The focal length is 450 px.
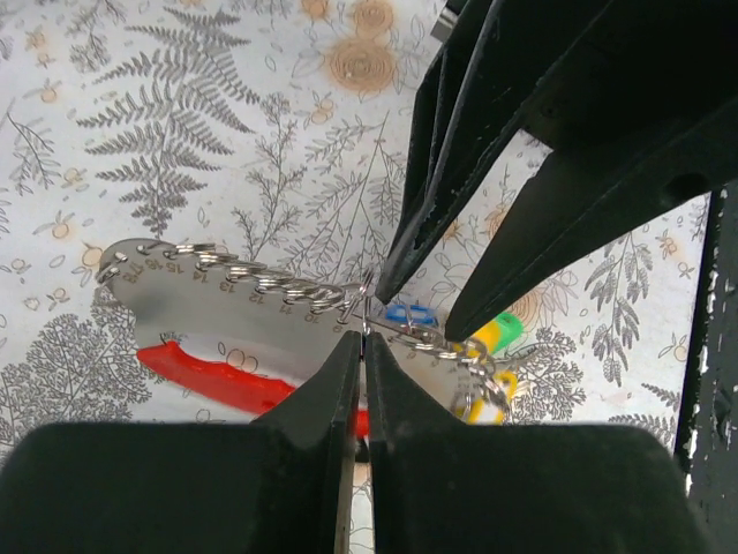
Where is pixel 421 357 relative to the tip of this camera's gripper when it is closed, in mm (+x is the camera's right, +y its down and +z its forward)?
(22, 9, 20)

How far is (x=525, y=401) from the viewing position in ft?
0.762

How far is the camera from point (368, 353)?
0.122 metres

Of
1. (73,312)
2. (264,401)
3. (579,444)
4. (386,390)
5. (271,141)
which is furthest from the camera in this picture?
(271,141)

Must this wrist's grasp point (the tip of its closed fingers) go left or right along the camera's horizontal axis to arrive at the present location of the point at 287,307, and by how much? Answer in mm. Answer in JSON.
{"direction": "left", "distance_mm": 28}

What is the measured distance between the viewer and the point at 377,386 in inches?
3.77

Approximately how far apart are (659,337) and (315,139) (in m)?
0.226

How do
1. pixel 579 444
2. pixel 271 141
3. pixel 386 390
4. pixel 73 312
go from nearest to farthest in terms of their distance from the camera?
pixel 579 444 < pixel 386 390 < pixel 73 312 < pixel 271 141

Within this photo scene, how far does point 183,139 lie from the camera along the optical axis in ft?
0.853

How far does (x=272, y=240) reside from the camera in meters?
0.247

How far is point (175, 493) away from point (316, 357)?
147 mm

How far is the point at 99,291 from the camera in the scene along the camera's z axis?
0.232m

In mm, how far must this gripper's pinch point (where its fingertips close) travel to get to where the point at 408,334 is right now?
26

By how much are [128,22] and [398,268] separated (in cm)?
26.9

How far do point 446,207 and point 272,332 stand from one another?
0.294ft

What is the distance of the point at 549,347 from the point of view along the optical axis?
0.241 meters

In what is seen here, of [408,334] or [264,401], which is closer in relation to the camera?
[408,334]

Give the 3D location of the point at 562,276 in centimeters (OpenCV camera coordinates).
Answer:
(10.8, -0.4, 25.3)

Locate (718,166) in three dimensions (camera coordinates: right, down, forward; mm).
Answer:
(75, -25, 96)

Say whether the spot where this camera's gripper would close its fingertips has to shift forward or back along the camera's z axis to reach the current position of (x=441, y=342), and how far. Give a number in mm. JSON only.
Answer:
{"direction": "forward", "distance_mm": 20}

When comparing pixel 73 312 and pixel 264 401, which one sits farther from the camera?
pixel 73 312

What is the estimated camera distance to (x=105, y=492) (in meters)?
0.031

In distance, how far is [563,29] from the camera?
0.090 meters

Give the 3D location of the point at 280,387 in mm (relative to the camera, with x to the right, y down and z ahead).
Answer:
(-39, 45, 193)

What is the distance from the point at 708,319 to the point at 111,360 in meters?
0.324

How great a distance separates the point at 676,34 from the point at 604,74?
0.061 ft

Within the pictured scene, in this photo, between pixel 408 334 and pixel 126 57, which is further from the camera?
pixel 126 57
